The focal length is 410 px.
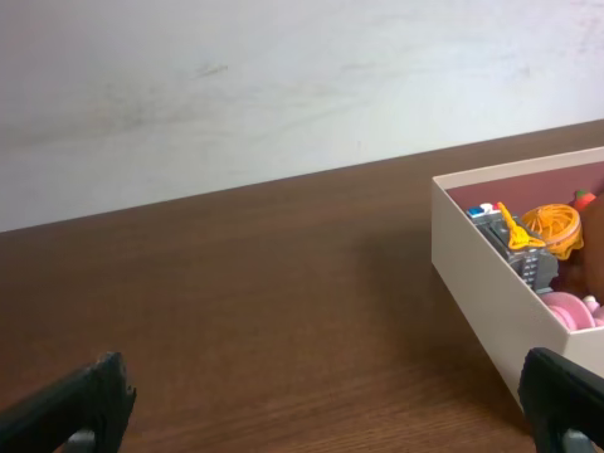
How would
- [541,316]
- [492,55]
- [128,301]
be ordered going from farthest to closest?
[492,55]
[128,301]
[541,316]

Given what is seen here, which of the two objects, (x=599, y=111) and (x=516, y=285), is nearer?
(x=516, y=285)

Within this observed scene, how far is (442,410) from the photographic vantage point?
26.2 cm

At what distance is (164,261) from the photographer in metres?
0.484

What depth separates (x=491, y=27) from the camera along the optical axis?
21.83 inches

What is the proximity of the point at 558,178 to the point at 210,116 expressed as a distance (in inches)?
17.21

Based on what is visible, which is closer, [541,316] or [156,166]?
[541,316]

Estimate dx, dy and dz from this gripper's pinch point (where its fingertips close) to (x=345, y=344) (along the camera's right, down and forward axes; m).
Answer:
(0.030, 0.061, 0.233)

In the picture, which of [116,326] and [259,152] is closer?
[116,326]

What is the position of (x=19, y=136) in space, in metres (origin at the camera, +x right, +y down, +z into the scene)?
(-0.376, -0.120, 0.568)

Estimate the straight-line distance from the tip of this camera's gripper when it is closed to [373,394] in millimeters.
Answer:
211

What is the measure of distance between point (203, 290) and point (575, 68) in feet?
2.054

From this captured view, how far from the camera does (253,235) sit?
19.72 inches

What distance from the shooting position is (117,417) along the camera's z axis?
92 mm

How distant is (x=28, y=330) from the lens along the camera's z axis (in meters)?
0.416

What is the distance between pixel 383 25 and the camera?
54.1 centimetres

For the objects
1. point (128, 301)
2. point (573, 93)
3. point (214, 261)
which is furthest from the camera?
point (573, 93)

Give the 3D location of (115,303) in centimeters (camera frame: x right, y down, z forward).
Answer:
(-19.0, 7.9, 43.0)

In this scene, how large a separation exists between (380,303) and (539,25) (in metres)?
0.490

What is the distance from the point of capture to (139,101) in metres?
0.560

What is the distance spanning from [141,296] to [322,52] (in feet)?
1.255

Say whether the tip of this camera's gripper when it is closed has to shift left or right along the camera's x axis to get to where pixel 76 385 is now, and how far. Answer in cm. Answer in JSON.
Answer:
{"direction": "left", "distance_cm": 4.8}

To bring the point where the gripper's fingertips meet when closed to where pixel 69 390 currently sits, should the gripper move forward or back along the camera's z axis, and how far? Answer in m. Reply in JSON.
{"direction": "back", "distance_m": 0.018}

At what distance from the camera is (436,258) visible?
1.259 ft

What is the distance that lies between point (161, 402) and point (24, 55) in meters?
0.466

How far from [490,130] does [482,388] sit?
0.479 m

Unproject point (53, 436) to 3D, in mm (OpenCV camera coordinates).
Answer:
(-42, 36, 72)
